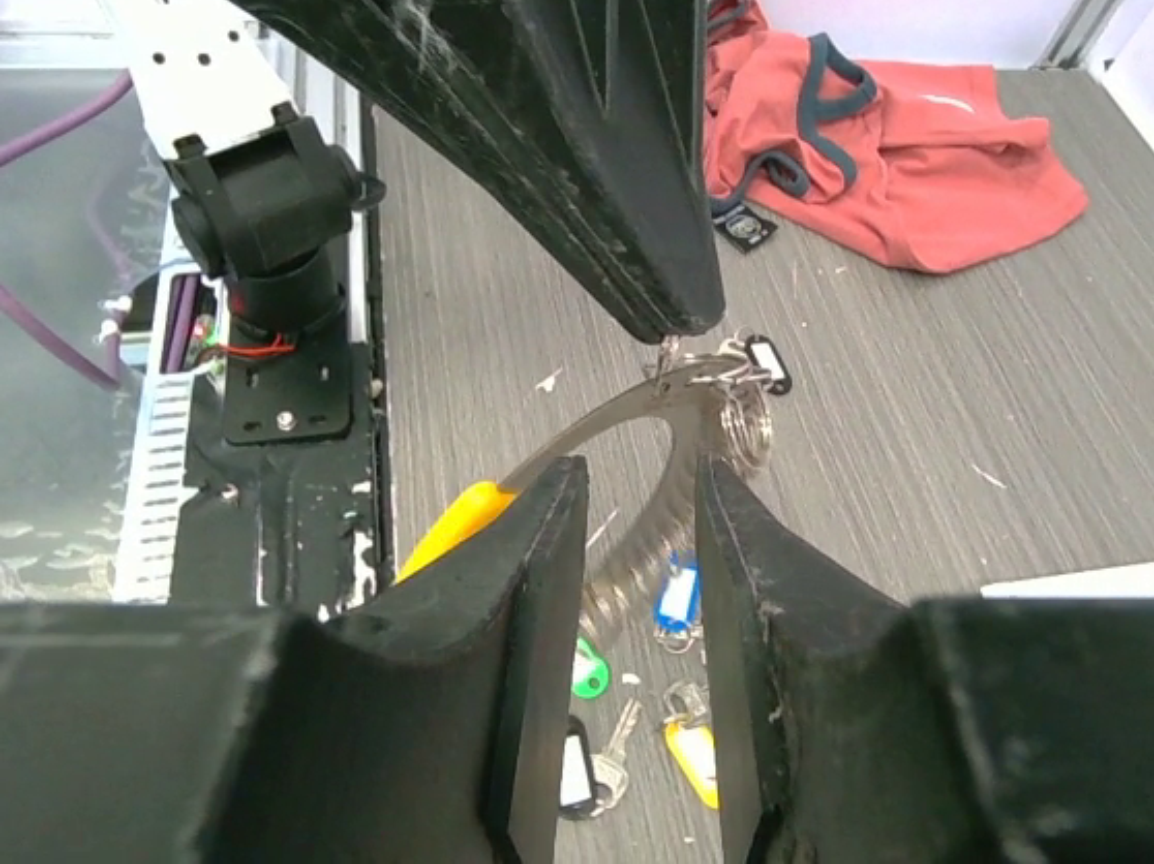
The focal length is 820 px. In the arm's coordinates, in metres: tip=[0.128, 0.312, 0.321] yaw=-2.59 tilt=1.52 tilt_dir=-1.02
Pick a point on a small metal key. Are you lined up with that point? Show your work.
Small metal key: pixel (609, 765)
Going straight down, the gripper lands at: (542, 790)
Gap right in the picture ≈ 0.032 m
Gap up in the picture ≈ 0.012 m
Picture right, in the arm's axes = (cos(yaw), sin(yaw)) = (cos(-2.59), sin(-2.59)) = (-0.852, -0.524)
Picture up, in the arm's axes = (-sin(yaw), cos(yaw)) = (0.524, -0.852)
Move = gap right · picture right + gap up · picture up = 0.032 · (-0.852, -0.524) + 0.012 · (0.524, -0.852) = (-0.021, -0.027) m
Target = tip + move = (0.128, 0.312) + (-0.021, -0.027) = (0.107, 0.285) m
Length of the move = √((-0.021)² + (-0.027)²) = 0.034 m
Lined up (within 0.02 m)? 0.034 ≥ 0.02, so no
